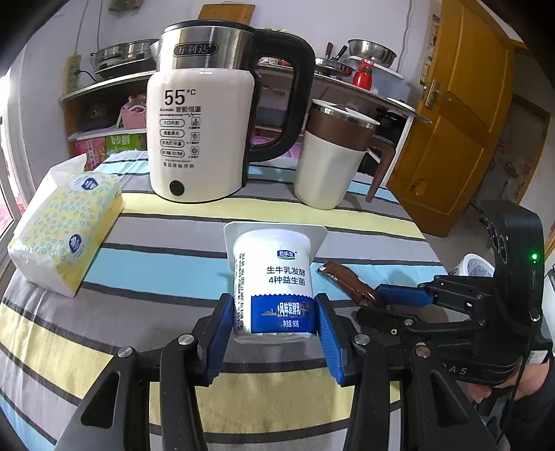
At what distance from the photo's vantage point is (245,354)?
13.5 cm

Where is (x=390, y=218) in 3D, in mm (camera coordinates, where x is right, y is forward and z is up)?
(189, 312, 39)

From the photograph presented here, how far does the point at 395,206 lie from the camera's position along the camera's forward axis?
0.352 meters

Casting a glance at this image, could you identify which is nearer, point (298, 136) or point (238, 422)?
point (238, 422)

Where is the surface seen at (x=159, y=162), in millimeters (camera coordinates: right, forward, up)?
(-135, 211, 93)

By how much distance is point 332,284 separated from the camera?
194mm

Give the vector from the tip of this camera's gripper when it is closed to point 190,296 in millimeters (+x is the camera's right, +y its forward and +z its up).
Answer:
(-68, 29, -9)

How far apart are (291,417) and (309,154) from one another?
0.263 m

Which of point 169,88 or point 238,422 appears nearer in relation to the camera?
point 238,422

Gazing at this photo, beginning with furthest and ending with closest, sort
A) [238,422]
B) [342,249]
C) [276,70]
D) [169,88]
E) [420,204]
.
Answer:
[420,204] > [276,70] > [342,249] > [169,88] > [238,422]

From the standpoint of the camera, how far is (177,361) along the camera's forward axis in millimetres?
62

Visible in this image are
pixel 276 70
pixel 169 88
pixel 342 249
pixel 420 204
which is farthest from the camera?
pixel 420 204

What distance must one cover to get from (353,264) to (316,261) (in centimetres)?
4.4

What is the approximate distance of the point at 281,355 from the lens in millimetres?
139

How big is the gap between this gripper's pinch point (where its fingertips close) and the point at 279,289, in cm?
2.8

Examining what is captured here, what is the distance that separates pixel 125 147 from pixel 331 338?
1151 millimetres

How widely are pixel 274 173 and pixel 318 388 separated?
1.015ft

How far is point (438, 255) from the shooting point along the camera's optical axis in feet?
3.852

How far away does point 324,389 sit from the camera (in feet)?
0.401

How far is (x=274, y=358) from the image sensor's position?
0.136 metres

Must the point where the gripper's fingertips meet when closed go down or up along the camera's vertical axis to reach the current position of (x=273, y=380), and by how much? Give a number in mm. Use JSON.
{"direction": "down", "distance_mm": 60}

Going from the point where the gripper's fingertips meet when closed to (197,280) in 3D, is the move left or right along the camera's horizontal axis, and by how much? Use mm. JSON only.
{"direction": "left", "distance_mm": 65}

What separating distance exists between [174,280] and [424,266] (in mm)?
303

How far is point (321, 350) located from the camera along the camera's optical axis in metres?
0.145

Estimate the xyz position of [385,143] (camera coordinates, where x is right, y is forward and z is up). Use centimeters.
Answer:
(13.6, 21.8, 12.2)

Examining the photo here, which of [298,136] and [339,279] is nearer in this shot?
[339,279]

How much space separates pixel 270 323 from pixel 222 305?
0.088ft
